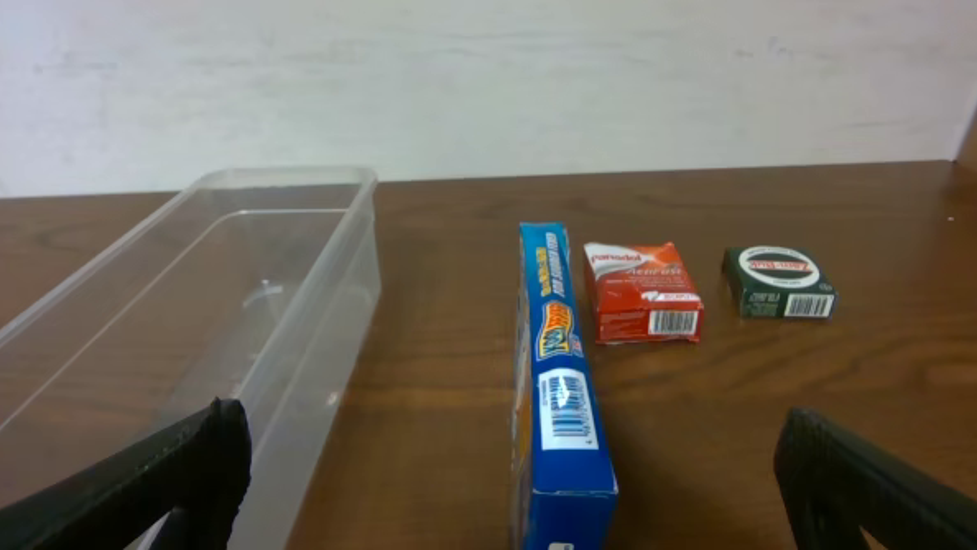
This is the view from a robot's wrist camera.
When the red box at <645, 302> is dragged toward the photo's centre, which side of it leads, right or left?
left
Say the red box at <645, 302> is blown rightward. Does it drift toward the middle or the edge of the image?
the edge
